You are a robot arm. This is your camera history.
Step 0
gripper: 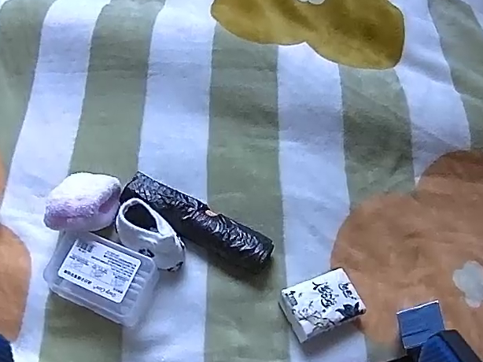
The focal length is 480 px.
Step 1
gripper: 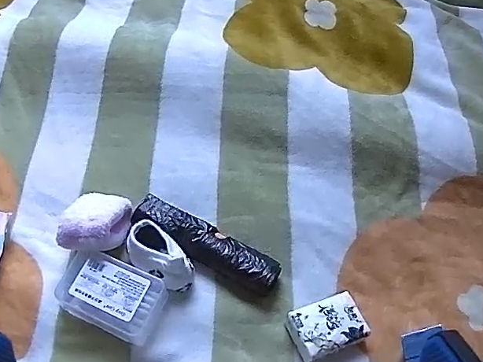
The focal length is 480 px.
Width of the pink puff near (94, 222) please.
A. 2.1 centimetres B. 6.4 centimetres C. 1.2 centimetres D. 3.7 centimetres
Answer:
B.
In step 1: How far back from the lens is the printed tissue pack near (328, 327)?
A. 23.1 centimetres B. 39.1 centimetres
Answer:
B.
